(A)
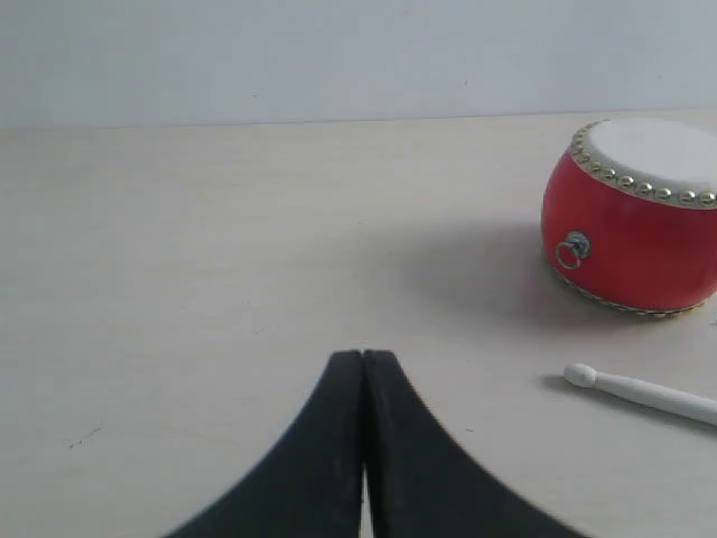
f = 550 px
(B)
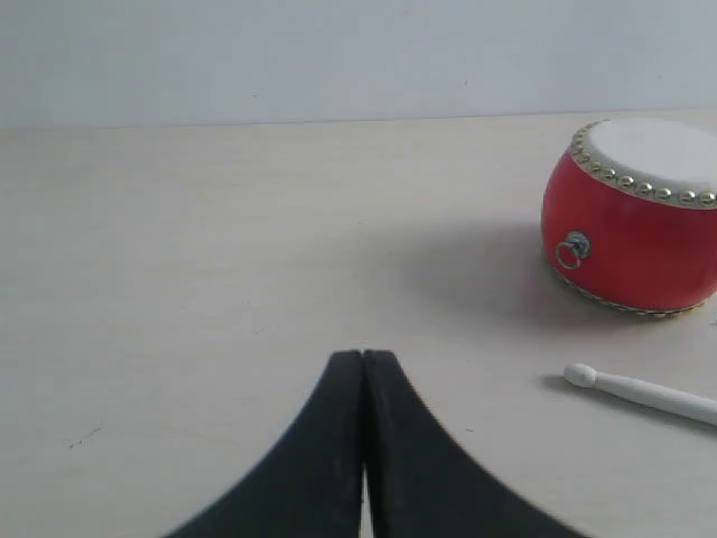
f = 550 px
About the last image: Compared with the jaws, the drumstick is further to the right in the image.
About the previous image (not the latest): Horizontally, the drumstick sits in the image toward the right.
